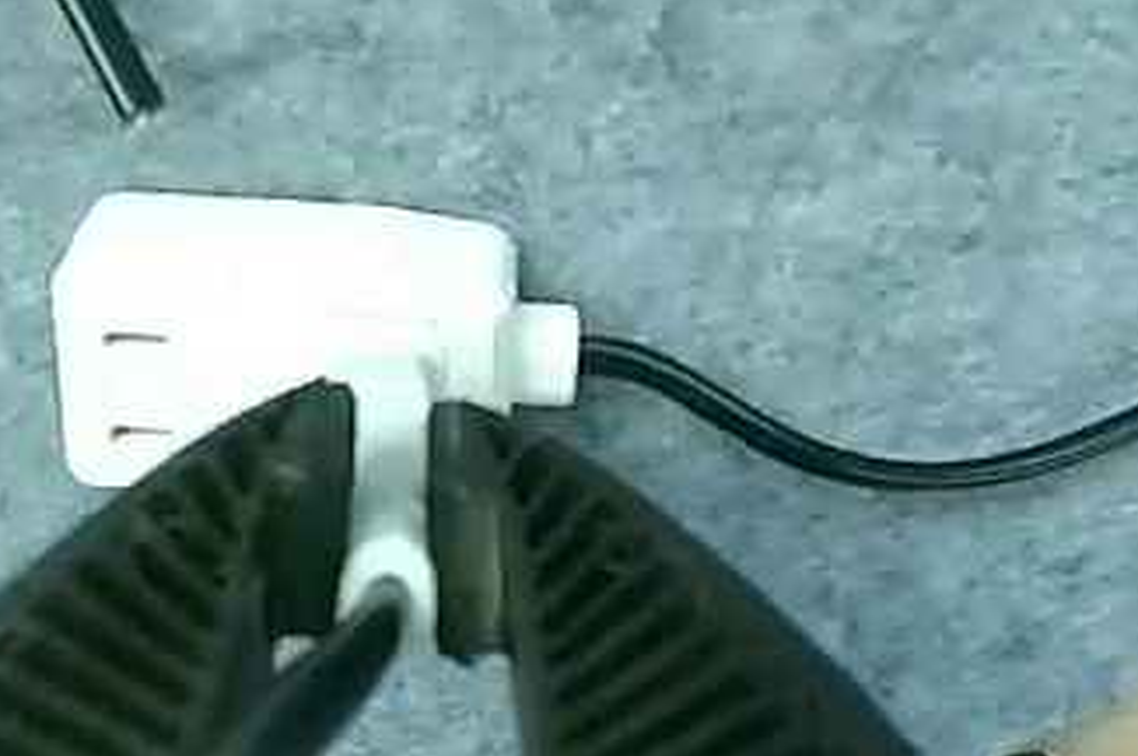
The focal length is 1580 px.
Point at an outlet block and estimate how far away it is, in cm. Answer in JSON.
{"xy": [264, 306], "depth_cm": 16.2}
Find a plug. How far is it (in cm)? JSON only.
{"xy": [372, 544], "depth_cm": 12.0}
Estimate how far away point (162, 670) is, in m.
0.095
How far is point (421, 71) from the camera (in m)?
0.174
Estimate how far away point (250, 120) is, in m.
0.177
